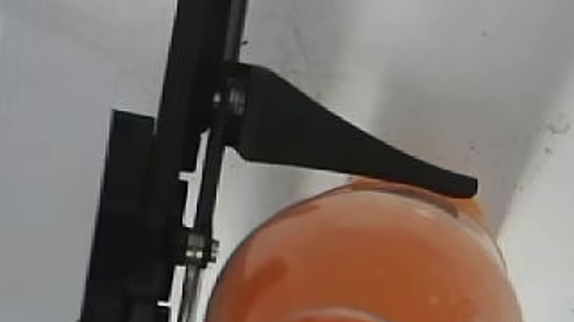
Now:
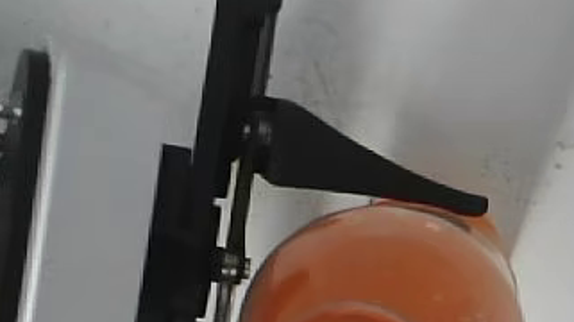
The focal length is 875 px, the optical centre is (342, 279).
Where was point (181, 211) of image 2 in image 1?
[141, 187]
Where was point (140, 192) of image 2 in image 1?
[87, 168]
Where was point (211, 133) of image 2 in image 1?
[178, 100]
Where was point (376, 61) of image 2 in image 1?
[360, 28]
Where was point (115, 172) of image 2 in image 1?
[58, 145]
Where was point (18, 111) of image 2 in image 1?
out of view
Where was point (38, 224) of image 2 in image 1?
out of view
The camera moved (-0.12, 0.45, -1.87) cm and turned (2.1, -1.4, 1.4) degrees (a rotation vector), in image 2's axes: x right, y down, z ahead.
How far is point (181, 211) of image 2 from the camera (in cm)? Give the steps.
In image 1: (141, 187)
Lens distortion: small
With the camera's turn undone = (141, 187) rotated by (-2.1, 1.4, -1.4) degrees = (162, 224)
Disparity in x = 162 − 181 = -19 px
Pixels from centre = 162 − 342 = -180 px
Depth = (focal length × move right − pixels from centre × move ahead) / disparity = (875 × (-0.12) − (-180) × (-1.87)) / (-19) = (-105 − 336.6) / (-19) = -441.6 / (-19) = 23.2 cm
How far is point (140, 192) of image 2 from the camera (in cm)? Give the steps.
In image 1: (87, 168)
Lens distortion: small
With the camera's turn undone = (87, 168) rotated by (-2.1, 1.4, -1.4) degrees = (109, 207)
Disparity in x = 109 − 140 = -31 px
Pixels from centre = 109 − 342 = -233 px
Depth = (focal length × move right − pixels from centre × move ahead) / disparity = (875 × (-0.12) − (-233) × (-1.87)) / (-31) = (-105 − 435.71) / (-31) = -540.71 / (-31) = 17.4 cm
